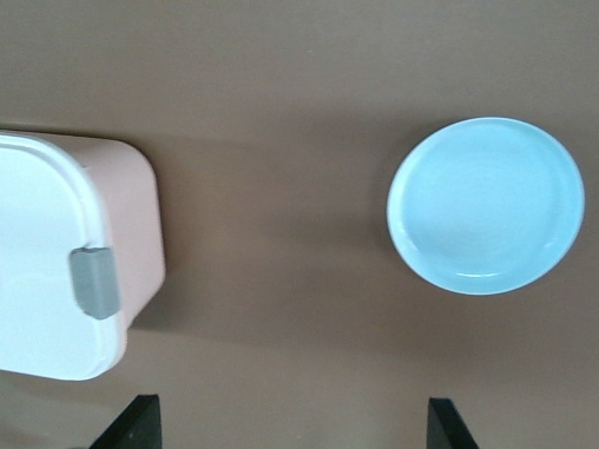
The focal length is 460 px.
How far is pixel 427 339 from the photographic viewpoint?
52.5cm

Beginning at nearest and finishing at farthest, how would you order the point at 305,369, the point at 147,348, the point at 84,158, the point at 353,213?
the point at 84,158 < the point at 353,213 < the point at 305,369 < the point at 147,348

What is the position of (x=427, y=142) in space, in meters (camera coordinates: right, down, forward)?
(0.123, -0.079, 0.433)

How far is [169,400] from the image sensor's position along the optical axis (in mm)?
659

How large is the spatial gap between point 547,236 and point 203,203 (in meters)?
0.371

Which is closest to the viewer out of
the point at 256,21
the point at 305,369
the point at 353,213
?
the point at 256,21

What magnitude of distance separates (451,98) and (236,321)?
1.190 feet

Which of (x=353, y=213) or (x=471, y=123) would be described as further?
(x=353, y=213)

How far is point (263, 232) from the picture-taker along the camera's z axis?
525 millimetres

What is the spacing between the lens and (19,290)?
1.410ft

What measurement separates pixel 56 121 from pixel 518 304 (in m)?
0.557

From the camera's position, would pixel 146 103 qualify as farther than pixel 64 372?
Yes

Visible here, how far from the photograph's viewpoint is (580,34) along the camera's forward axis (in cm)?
38.4

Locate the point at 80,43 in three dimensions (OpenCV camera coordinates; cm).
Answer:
(-22.8, -18.9, 49.6)

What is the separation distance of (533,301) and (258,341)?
13.03 inches

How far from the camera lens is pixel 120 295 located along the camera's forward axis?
428 mm

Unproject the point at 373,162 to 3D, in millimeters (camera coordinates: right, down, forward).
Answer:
(76, -64, 467)

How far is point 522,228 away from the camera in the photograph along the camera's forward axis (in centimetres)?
44.9

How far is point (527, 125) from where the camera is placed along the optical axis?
40.4cm

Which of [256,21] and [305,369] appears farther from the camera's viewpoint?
[305,369]

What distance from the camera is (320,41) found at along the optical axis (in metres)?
0.438

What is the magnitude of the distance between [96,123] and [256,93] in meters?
0.192

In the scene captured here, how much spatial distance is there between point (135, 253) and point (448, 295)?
340mm
